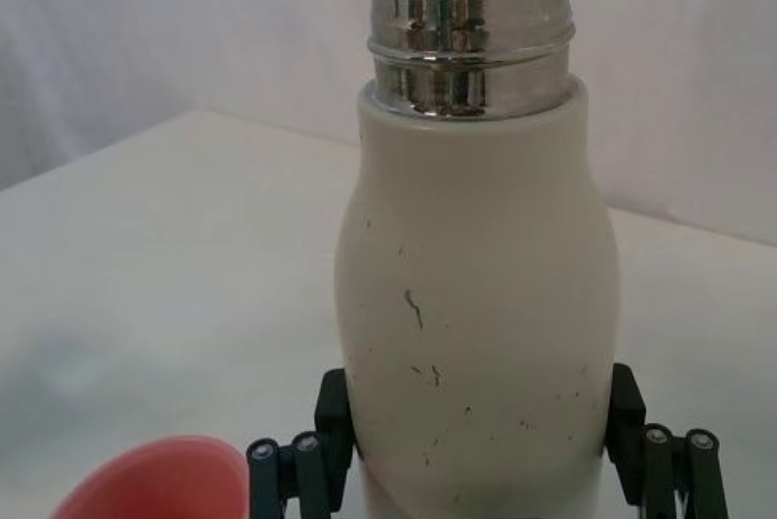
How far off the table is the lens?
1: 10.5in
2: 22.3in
1
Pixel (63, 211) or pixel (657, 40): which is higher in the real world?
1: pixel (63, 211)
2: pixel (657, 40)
2
